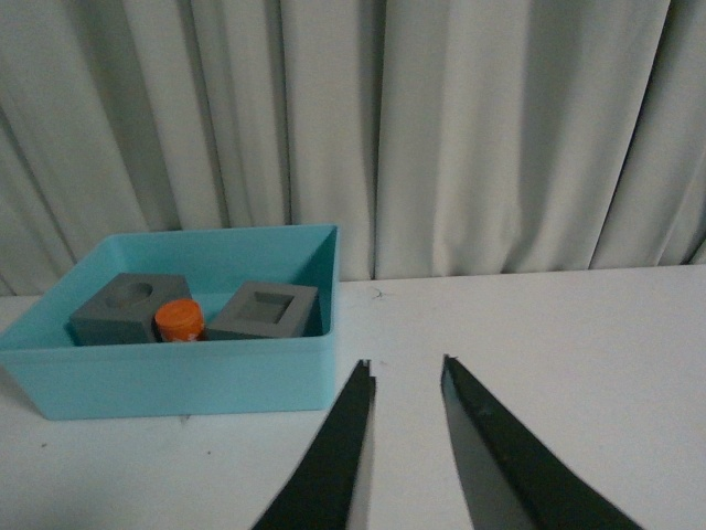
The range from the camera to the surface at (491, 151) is 55 centimetres.
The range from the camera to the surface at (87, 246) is 61 centimetres.
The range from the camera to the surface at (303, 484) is 6 centimetres.
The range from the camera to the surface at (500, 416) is 8 centimetres.
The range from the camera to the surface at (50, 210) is 59 centimetres.
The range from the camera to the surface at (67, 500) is 38 centimetres.
